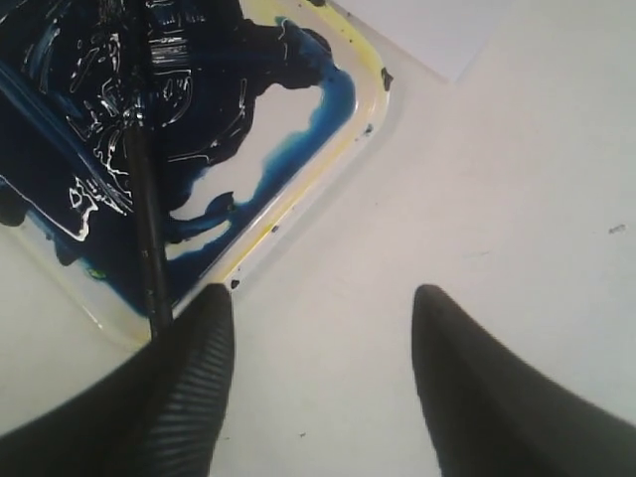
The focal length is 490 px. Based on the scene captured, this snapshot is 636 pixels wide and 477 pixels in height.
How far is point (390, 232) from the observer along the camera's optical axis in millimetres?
255

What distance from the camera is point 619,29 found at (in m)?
0.24

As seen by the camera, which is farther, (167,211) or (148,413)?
(167,211)

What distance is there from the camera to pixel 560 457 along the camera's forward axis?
6.0 centimetres

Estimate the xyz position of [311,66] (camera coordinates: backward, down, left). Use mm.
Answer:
(-255, -78, 3)

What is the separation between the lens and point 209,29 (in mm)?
260

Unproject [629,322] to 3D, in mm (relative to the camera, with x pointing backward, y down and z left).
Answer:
(-239, 51, -151)

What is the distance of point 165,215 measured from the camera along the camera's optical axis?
0.26 meters

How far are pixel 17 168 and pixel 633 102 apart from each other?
12.50 inches

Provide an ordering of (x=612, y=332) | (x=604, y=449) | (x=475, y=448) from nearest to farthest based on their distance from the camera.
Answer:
(x=604, y=449)
(x=475, y=448)
(x=612, y=332)

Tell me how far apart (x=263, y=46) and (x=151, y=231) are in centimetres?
11.2

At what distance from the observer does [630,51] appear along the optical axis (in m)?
0.24

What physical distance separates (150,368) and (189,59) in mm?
208

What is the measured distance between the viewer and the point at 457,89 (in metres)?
0.25

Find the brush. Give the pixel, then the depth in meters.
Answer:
[147,220], 0.251 meters

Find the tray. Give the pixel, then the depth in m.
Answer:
[316,169], 0.253 m

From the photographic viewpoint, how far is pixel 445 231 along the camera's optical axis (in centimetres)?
25.1

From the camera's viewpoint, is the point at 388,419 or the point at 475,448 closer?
the point at 475,448

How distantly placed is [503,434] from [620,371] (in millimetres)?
209
